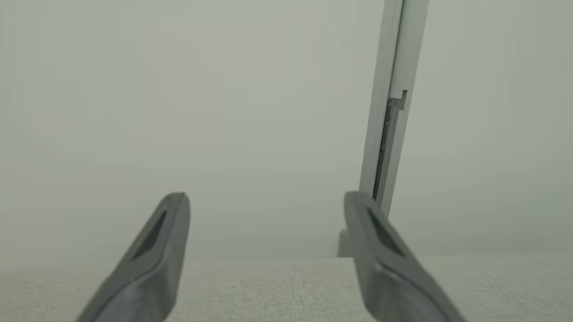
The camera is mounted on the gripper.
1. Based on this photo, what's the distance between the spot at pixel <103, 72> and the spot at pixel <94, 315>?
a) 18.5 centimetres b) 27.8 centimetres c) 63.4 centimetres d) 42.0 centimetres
c) 63.4 centimetres
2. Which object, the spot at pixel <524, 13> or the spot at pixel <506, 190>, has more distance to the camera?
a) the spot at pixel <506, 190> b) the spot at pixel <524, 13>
a) the spot at pixel <506, 190>
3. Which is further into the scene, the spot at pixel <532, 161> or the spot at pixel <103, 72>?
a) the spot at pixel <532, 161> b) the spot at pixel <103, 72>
a) the spot at pixel <532, 161>
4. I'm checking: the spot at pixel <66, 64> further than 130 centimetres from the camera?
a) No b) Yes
a) No
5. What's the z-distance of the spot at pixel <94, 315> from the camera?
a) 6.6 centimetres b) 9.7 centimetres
a) 6.6 centimetres
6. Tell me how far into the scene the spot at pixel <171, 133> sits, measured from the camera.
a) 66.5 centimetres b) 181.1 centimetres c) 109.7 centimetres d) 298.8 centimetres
a) 66.5 centimetres
